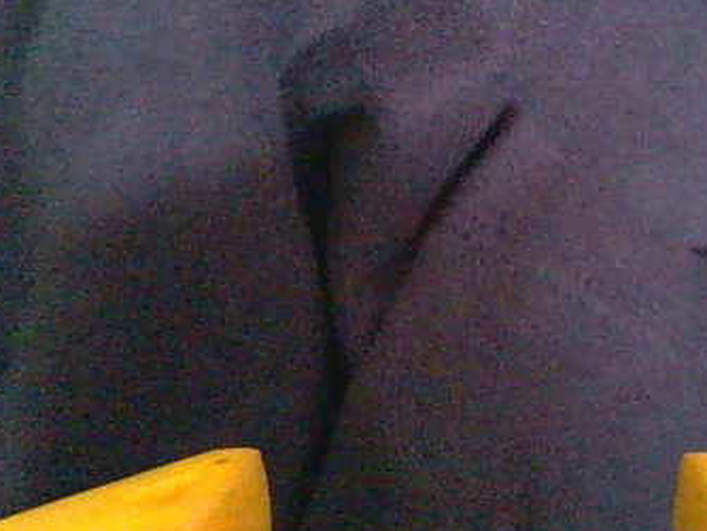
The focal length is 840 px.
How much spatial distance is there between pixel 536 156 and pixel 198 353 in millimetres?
67

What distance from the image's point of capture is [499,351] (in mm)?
132

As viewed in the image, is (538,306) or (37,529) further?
(538,306)

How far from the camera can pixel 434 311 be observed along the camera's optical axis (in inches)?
5.19

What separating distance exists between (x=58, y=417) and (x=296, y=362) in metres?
0.031

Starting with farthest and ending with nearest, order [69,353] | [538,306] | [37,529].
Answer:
[538,306] > [69,353] > [37,529]

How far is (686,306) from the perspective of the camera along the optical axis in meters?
0.142

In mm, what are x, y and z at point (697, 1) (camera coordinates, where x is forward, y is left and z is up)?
(152, -67, 51)

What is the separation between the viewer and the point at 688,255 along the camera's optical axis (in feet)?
0.472

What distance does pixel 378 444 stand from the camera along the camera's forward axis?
12.2 centimetres

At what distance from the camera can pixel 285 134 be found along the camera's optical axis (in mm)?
120

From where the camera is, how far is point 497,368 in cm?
13.0

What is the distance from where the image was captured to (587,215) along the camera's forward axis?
143 millimetres

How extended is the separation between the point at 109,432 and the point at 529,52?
9.1 centimetres

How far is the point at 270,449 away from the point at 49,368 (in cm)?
3.0

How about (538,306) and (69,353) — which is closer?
(69,353)

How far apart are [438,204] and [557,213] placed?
23 millimetres

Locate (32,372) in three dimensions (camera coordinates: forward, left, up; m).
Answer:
(0.108, 0.038, -0.013)

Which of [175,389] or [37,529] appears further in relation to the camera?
[175,389]

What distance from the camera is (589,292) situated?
0.458ft

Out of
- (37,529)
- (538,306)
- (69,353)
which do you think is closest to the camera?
(37,529)

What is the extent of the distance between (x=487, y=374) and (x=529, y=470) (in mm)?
15

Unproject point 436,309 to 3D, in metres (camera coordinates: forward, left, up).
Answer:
(0.132, -0.013, -0.007)
